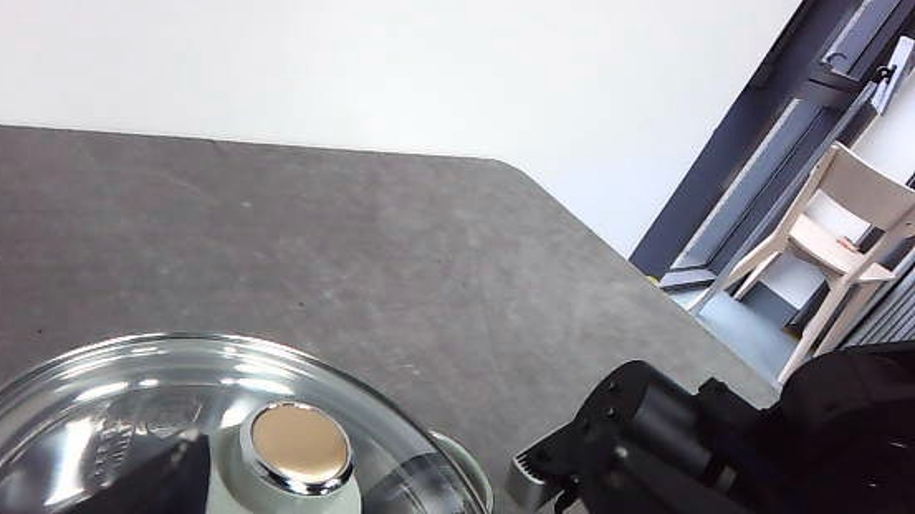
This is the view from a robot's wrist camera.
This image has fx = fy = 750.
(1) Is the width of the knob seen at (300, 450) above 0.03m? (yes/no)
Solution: yes
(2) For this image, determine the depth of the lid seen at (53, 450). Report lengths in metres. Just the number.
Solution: 0.317
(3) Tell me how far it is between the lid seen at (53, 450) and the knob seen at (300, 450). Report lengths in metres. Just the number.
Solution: 0.115
